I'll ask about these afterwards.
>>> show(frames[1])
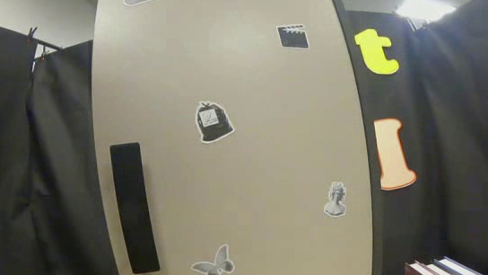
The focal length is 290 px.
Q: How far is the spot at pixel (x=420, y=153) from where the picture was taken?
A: Roughly 108.5 cm
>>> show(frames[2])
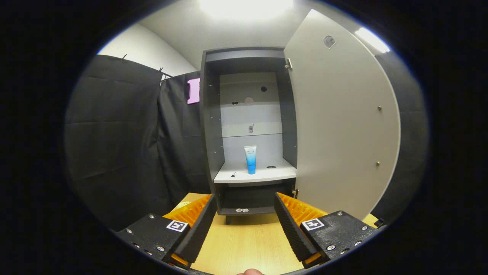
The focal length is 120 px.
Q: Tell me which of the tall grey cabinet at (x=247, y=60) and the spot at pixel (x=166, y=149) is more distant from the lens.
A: The spot at pixel (x=166, y=149)
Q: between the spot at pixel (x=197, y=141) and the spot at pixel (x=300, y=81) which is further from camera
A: The spot at pixel (x=197, y=141)
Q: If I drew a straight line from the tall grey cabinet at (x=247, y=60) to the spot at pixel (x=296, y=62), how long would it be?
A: Roughly 24.0 cm
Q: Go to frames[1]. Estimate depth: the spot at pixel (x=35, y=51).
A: Roughly 113.3 cm
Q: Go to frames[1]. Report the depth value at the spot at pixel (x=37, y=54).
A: Roughly 118.0 cm
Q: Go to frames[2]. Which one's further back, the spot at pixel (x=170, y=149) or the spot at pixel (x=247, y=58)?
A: The spot at pixel (x=170, y=149)
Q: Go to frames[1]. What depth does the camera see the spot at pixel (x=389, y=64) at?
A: Roughly 120.0 cm
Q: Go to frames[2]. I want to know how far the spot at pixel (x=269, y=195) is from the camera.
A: Roughly 63.3 cm
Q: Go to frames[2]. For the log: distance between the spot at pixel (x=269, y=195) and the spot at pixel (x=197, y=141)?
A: Roughly 71.0 cm
